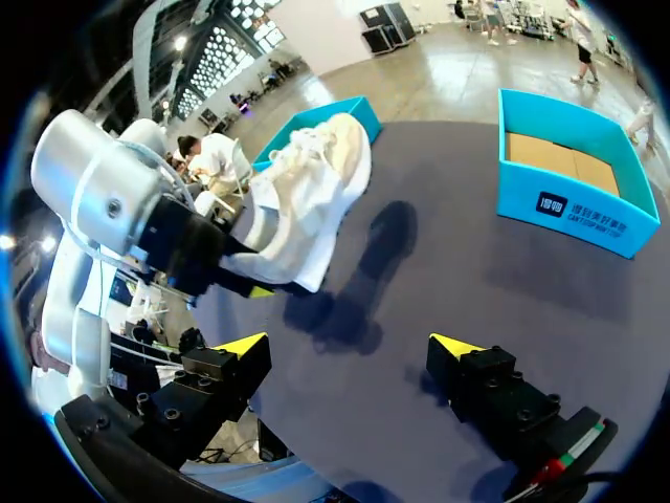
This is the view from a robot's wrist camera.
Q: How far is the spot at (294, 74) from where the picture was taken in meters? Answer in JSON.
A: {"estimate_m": 5.63}
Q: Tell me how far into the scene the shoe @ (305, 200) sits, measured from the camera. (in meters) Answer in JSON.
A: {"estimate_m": 0.25}
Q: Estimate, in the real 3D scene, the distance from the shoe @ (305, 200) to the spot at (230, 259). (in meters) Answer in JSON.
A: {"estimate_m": 0.11}
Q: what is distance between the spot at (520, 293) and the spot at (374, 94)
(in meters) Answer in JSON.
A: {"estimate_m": 3.31}
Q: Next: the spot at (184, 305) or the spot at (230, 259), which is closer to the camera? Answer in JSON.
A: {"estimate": "spot at (230, 259)"}
